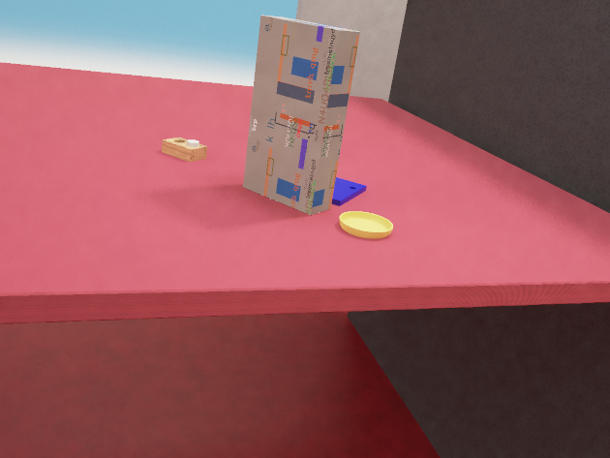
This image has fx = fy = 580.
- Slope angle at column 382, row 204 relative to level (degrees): 0
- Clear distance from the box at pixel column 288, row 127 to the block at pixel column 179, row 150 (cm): 12.5
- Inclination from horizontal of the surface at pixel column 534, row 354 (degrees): 90
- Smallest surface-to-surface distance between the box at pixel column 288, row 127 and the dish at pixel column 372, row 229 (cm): 3.3
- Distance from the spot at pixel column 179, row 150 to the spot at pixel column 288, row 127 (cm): 23.3
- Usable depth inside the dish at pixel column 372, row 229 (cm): 0.8
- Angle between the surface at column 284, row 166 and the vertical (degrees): 0
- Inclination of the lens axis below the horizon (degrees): 22
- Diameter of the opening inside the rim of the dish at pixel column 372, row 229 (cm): 6.5
